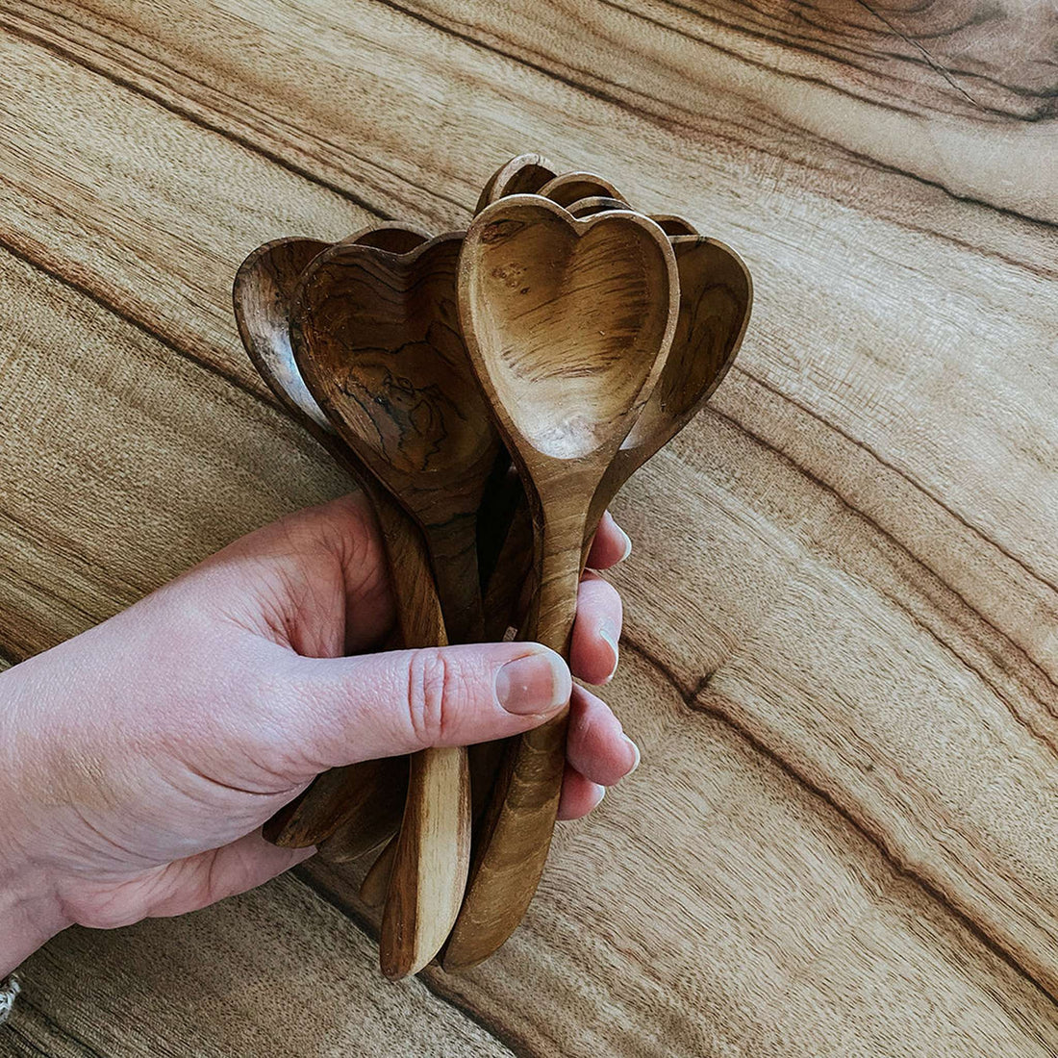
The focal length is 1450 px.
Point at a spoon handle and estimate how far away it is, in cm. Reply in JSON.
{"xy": [425, 799], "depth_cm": 30.1}
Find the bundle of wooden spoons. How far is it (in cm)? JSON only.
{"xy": [450, 497], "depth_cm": 31.6}
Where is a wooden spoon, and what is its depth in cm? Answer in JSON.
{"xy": [561, 443], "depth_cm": 30.0}
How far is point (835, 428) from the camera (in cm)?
35.5
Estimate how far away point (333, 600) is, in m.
0.329
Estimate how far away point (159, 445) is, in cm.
35.6
